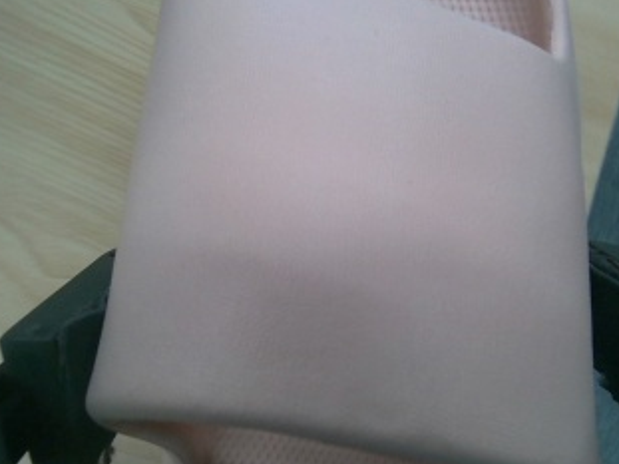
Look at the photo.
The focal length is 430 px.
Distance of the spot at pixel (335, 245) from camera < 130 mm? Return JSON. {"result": true}
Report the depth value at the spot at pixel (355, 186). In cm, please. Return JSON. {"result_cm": 6.0}
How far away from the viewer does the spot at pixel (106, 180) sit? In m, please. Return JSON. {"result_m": 0.173}
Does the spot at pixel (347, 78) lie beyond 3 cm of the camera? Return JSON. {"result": true}
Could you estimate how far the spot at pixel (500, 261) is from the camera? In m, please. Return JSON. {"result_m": 0.061}
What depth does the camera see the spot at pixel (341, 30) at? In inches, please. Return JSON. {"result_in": 2.5}
